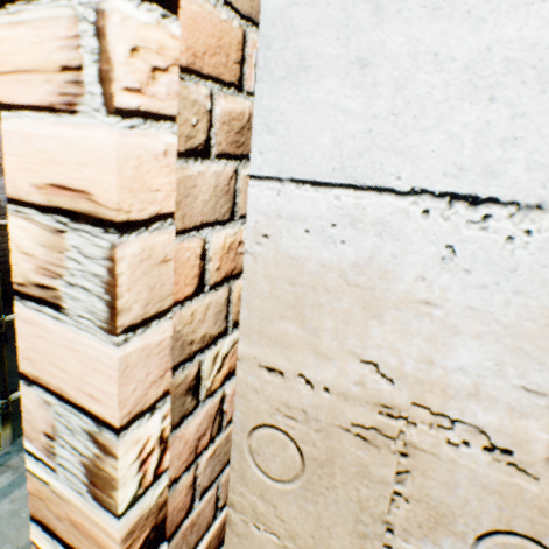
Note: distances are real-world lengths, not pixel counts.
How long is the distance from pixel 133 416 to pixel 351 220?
1.26ft

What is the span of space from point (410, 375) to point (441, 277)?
6.1 inches

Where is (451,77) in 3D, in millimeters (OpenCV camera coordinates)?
(220, -247, 456)

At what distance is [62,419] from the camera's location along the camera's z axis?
1.49 ft

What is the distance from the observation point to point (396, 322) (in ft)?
1.86

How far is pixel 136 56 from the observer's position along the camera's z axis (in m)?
0.31

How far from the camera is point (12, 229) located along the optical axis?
1.36 ft

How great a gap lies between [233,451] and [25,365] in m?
0.45

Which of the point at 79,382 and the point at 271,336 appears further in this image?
the point at 271,336

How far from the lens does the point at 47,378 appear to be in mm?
449

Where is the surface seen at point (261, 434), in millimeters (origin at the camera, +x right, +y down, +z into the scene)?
(-26, 292, 728)

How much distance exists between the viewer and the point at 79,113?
0.33 m

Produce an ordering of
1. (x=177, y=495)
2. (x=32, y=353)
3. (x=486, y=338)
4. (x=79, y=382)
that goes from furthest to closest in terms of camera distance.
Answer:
(x=177, y=495), (x=486, y=338), (x=32, y=353), (x=79, y=382)

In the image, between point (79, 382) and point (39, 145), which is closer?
point (39, 145)

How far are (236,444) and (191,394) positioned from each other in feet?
0.76

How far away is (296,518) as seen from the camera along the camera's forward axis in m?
0.74

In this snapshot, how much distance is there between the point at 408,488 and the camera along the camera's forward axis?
625mm

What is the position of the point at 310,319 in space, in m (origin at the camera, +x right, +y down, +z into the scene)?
(0.06, 0.07, 0.62)

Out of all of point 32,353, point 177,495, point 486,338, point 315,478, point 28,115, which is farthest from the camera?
point 315,478

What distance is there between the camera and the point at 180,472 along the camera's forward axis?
0.61m

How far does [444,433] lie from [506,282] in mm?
237

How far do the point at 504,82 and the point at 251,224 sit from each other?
1.28 feet

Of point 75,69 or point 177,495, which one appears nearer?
point 75,69
